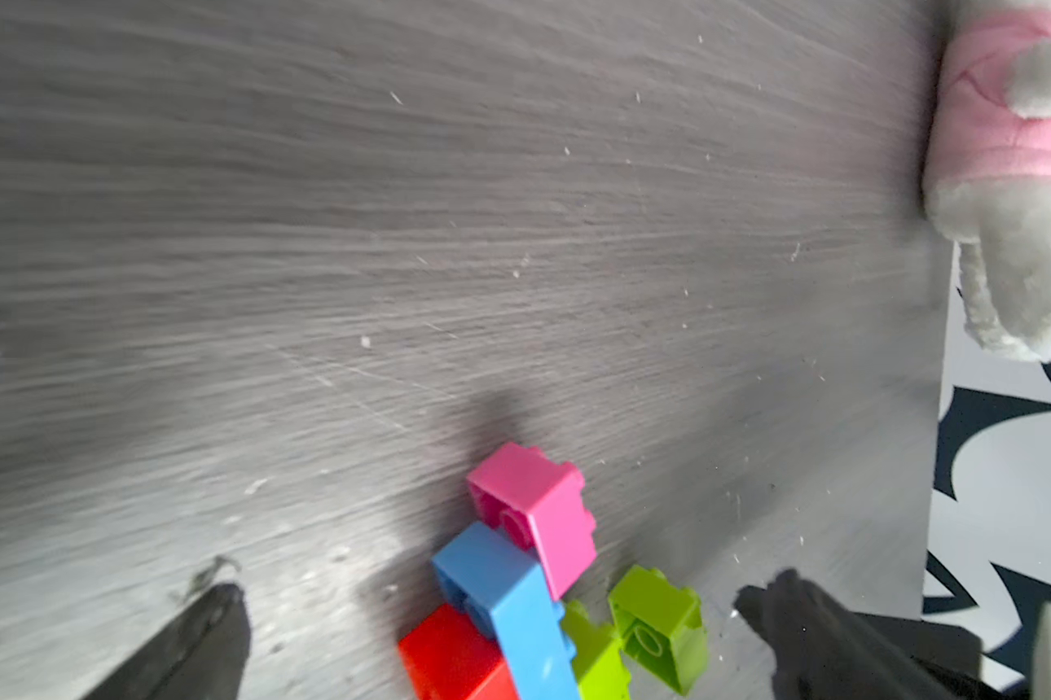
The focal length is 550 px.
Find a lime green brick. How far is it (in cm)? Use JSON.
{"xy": [658, 618], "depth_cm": 20.7}
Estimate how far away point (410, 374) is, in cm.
16.0
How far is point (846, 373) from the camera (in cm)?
37.1
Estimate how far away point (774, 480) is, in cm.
31.5
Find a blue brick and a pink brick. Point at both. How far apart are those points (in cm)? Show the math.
Blue brick: at (490, 577), depth ≈ 15.5 cm
Pink brick: at (527, 499), depth ≈ 15.7 cm
Difference across the image ≈ 2.3 cm
Depth difference = 15.7 - 15.5 = 0.2 cm
Straight-line distance = sqrt(difference across the image^2 + depth difference^2) = sqrt(2.3^2 + 0.2^2) = 2.3 cm
